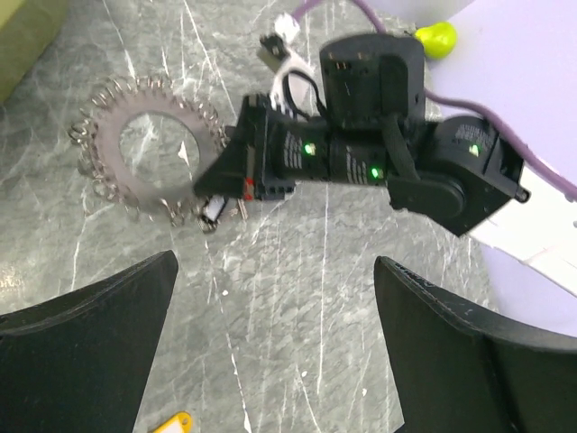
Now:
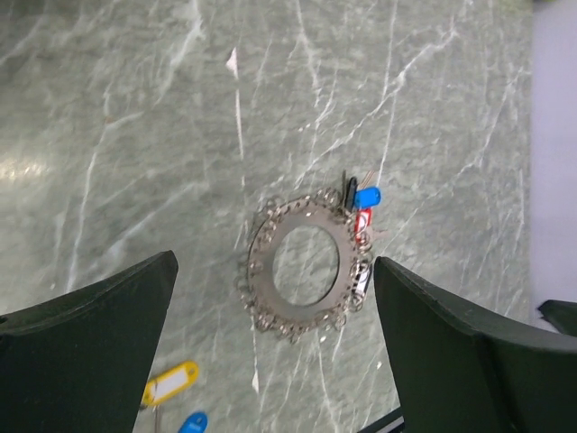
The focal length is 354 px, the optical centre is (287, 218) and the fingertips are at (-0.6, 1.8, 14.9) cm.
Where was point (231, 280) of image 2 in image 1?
[209, 331]
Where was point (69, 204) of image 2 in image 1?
[61, 286]
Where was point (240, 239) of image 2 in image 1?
[211, 294]
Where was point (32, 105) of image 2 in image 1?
[25, 212]
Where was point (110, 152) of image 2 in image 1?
[91, 239]
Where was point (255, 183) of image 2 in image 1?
[217, 244]
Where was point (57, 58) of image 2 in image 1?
[42, 173]
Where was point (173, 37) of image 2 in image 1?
[132, 142]
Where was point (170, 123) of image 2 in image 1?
[138, 207]
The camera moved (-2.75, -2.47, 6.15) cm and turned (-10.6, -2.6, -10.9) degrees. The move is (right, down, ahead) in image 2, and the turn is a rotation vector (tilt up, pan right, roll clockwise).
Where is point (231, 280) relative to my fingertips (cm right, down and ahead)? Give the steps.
In image 1: (209, 331)
Lens distortion: small
Corrected for the turn = (209, 331) rotated by (10.6, 2.6, 10.9) degrees = (215, 247)
Disparity in y = 247 − 280 = -33 px
Pixels from centre = 247 − 218 = 29 px
Depth = (focal length × move down − pixels from centre × move ahead) / disparity = (354 × (-2.47) − 29 × 6.15) / (-33) = (-874.38 − 178.35) / (-33) = -1052.73 / (-33) = 31.9 cm
Right of the camera = (x − centre x) × depth / focal length = (231 − 287) × 31.9 / 354 = -5.0 cm
Down from the camera = (y − centre y) × depth / focal length = (280 − 218) × 31.9 / 354 = 5.6 cm
Offset = (right, down, depth) − fingertips = (-5.0, 5.6, 31.9) − (-0.6, 1.8, 14.9) = (-4.4, 3.8, 17.0) cm
If I closed now, would that point be between the fingertips? no
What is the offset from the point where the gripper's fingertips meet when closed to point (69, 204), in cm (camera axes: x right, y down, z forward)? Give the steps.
In image 1: (61, 286)
Lens distortion: small
Corrected for the turn = (61, 286) rotated by (10.6, 2.6, 10.9) degrees = (82, 178)
Disparity in y = 178 − 204 = -26 px
Pixels from centre = 178 − 218 = -40 px
Depth = (focal length × move down − pixels from centre × move ahead) / disparity = (354 × (-2.47) − (-40) × 6.15) / (-26) = (-874.38 − (-246)) / (-26) = -628.38 / (-26) = 24.2 cm
Right of the camera = (x − centre x) × depth / focal length = (69 − 287) × 24.2 / 354 = -14.9 cm
Down from the camera = (y − centre y) × depth / focal length = (204 − 218) × 24.2 / 354 = -1.0 cm
Offset = (right, down, depth) − fingertips = (-14.9, -1.0, 24.2) − (-0.6, 1.8, 14.9) = (-14.3, -2.8, 9.3) cm
If I closed now, would that point be between the fingertips? no
